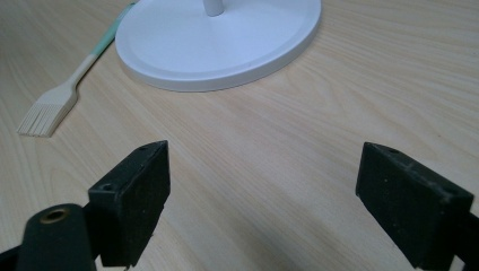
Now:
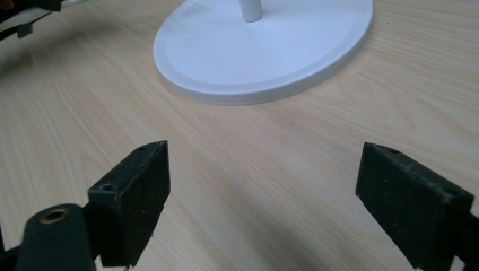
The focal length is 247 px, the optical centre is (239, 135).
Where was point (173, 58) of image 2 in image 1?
[135, 46]
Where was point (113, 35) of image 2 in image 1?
[76, 22]
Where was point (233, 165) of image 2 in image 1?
[185, 145]
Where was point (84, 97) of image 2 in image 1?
[41, 81]
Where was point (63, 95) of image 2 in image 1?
[19, 79]
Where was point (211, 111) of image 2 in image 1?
[169, 97]
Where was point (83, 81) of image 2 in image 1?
[41, 66]
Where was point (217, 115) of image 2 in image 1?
[174, 101]
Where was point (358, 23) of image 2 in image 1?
[307, 22]
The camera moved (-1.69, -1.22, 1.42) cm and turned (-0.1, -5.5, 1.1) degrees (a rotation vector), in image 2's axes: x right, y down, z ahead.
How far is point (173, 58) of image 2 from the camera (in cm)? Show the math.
Same point in image 1: (135, 46)
Lens distortion: small
Corrected for the turn = (135, 46) rotated by (0.1, 5.5, -1.1) degrees = (160, 50)
Parallax in x = 160 − 173 = -13 px
Pixels from centre = 160 − 239 = -79 px
Depth = (focal length × move right − pixels from centre × move ahead) ÷ parallax = (247 × (-1.69) − (-79) × 1.42) ÷ (-13) = (-417.43 − (-112.18)) ÷ (-13) = -305.25 ÷ (-13) = 23.5 cm
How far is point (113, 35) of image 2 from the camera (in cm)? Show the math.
Same point in image 1: (76, 22)
Lens distortion: small
Corrected for the turn = (76, 22) rotated by (0.1, 5.5, -1.1) degrees = (106, 31)
Parallax in x = 106 − 113 = -7 px, too small to triangulate
Depth ≈ 30.8 cm
